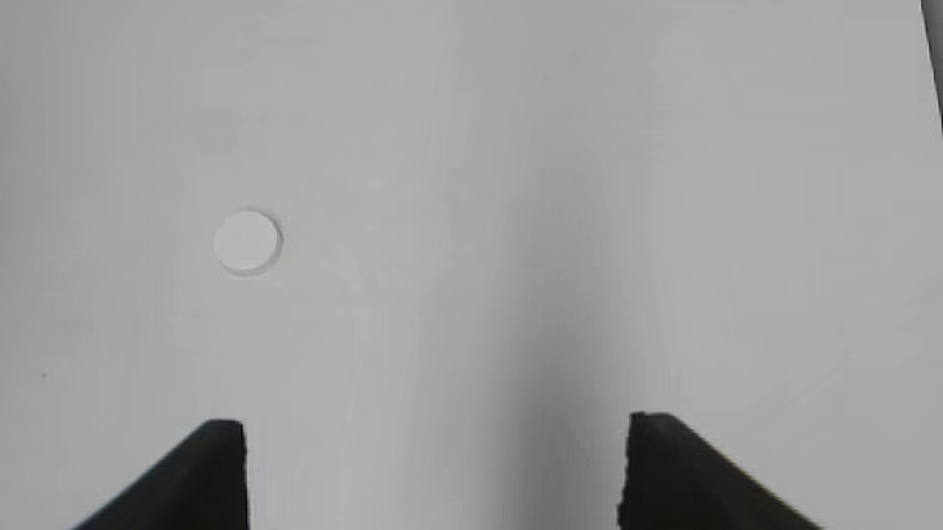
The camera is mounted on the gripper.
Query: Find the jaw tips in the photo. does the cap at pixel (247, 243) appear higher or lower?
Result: higher
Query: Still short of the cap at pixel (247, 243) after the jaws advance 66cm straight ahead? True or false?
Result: false
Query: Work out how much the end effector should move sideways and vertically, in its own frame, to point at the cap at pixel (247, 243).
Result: 11.1cm left and 8.3cm down
